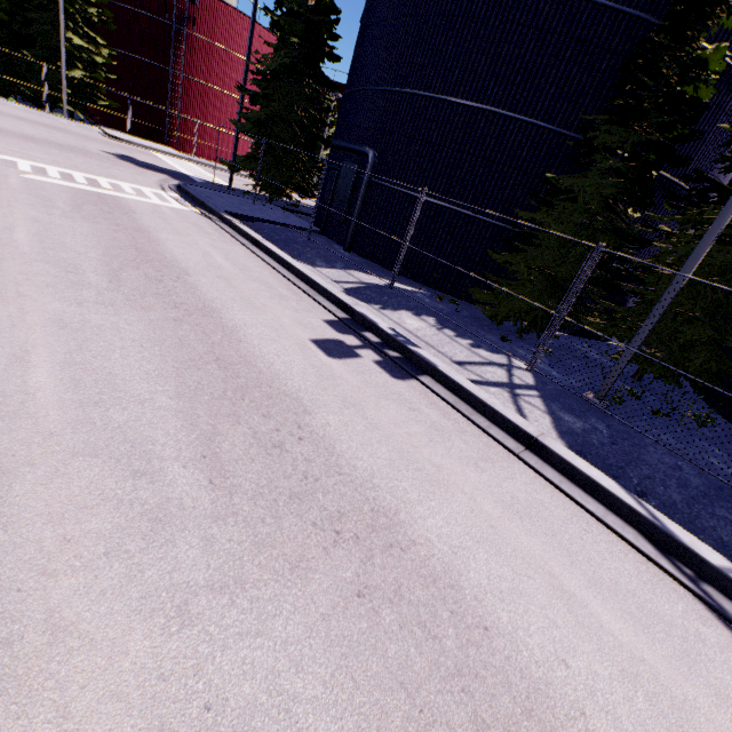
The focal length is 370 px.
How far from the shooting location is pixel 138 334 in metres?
5.25

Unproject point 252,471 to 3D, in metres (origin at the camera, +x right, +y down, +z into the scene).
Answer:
(-1.15, 1.07, 3.70)

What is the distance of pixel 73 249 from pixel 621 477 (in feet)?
35.8

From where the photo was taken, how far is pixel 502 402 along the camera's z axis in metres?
7.57

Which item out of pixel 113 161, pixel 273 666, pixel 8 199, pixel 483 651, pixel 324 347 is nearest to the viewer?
pixel 273 666

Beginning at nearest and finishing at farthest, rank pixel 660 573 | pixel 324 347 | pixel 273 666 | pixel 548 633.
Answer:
pixel 273 666
pixel 548 633
pixel 660 573
pixel 324 347

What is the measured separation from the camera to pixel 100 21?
28.7 metres

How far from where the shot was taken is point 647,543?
457 centimetres

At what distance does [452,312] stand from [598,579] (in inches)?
354

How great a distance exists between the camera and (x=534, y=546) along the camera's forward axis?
13.2 ft

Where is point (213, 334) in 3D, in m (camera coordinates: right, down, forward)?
(-2.48, -0.51, 5.93)

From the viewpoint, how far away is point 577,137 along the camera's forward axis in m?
11.6

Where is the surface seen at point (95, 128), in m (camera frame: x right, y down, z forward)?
(-21.39, -18.76, 28.94)

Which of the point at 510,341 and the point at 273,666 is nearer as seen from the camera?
the point at 273,666

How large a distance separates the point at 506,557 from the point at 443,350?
6.03 meters

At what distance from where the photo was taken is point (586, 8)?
34.4 ft

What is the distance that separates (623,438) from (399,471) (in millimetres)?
5520

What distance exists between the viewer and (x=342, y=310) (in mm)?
8812

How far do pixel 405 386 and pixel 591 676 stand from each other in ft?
14.1

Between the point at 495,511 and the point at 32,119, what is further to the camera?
the point at 32,119

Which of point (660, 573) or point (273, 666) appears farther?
point (660, 573)

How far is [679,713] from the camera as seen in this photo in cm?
291

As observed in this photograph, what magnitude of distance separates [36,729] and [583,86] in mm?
16206
